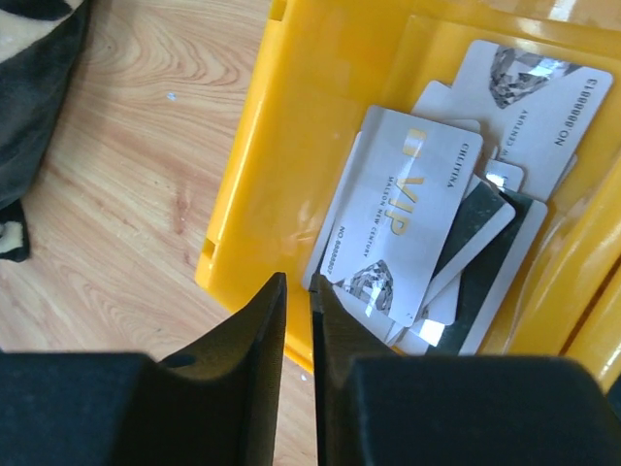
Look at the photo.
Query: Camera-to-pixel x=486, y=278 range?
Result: 0.165 m.
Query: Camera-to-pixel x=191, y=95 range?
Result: 0.273 m.
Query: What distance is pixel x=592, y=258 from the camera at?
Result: 0.091 m.
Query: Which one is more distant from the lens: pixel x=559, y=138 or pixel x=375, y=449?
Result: Pixel x=559, y=138.
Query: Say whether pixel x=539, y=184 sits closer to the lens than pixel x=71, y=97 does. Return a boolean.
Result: True
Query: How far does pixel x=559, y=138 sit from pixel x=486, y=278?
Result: 0.059 m.
